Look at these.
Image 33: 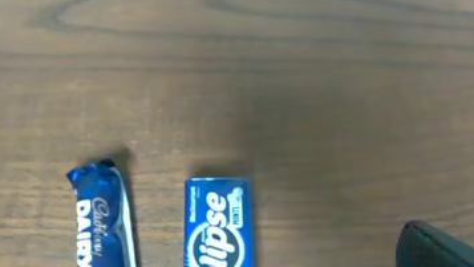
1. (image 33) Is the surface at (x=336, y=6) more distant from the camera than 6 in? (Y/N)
Y
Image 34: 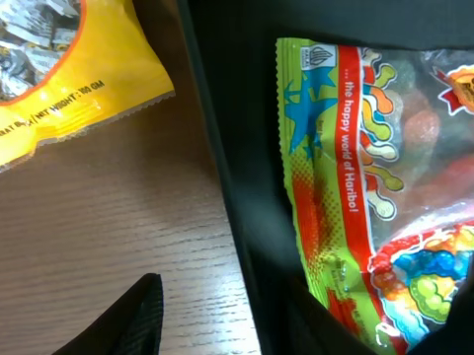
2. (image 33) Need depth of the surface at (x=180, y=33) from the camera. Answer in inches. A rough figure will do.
Around 13 in
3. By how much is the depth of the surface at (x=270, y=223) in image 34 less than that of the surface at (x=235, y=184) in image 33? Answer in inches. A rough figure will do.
5 in
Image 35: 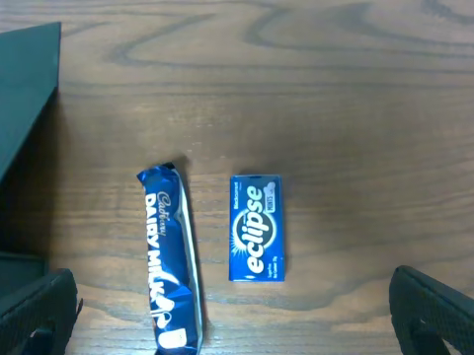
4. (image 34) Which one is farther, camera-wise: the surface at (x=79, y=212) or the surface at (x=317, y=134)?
The surface at (x=79, y=212)
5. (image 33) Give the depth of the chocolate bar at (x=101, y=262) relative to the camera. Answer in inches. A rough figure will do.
Around 9 in
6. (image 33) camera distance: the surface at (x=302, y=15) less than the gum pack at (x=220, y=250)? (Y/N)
N
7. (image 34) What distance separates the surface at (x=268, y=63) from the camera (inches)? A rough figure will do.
Around 5 in
